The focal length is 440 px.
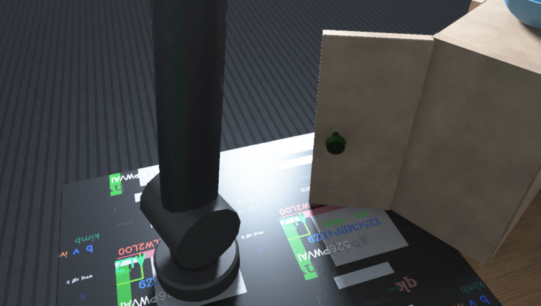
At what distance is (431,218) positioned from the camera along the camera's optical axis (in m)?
0.630

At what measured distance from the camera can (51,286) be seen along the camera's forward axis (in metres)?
1.312

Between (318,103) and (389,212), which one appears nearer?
(318,103)

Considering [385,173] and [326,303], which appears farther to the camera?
[385,173]

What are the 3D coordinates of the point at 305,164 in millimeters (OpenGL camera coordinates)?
(62, -21, -762)

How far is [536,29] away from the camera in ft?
1.675

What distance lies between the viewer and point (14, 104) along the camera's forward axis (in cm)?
203.6

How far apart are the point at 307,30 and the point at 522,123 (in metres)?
2.273

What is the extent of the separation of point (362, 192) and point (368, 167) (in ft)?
0.169

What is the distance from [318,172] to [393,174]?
0.107 m

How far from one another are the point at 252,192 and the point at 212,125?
0.293 meters

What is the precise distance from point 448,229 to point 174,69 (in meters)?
0.447

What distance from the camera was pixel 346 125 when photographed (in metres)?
0.581

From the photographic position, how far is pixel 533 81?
0.441m

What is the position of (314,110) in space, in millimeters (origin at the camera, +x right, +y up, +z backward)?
(201, 195, -2000)

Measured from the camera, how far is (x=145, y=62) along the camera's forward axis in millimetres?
2339

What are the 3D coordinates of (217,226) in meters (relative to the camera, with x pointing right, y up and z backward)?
(-0.061, -0.085, -0.503)

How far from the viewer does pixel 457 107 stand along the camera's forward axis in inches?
20.29

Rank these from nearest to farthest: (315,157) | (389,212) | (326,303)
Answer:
(326,303) → (315,157) → (389,212)

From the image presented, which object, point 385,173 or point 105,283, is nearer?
point 105,283

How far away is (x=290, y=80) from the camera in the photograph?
2.196m

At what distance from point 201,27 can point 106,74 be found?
2.053 metres

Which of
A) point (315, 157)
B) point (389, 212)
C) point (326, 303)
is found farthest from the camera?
point (389, 212)
